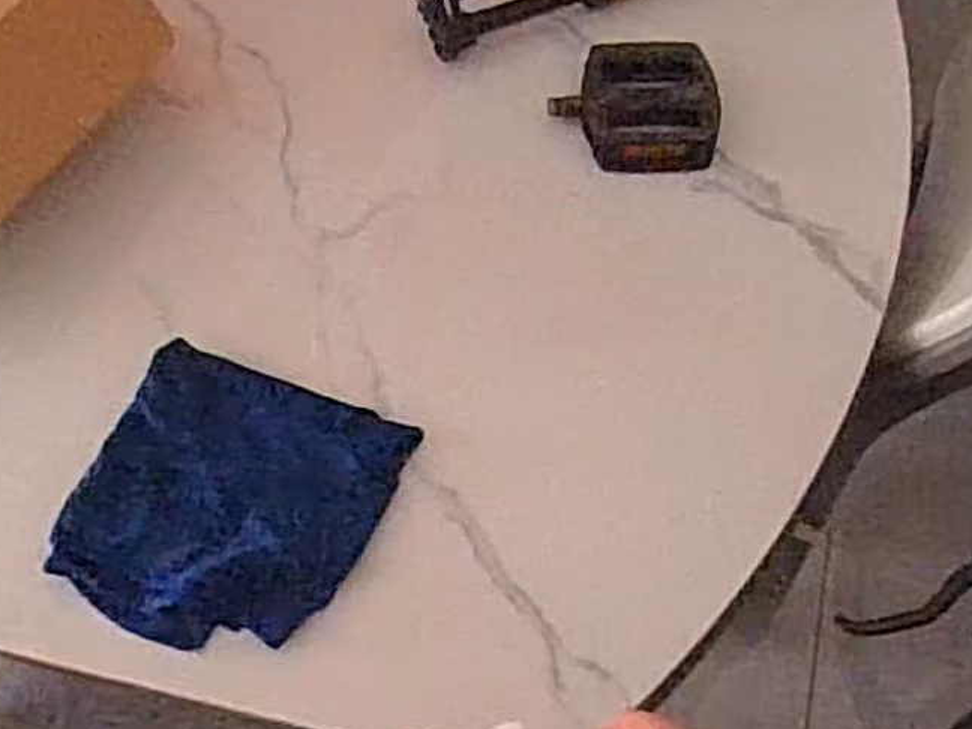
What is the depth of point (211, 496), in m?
0.604
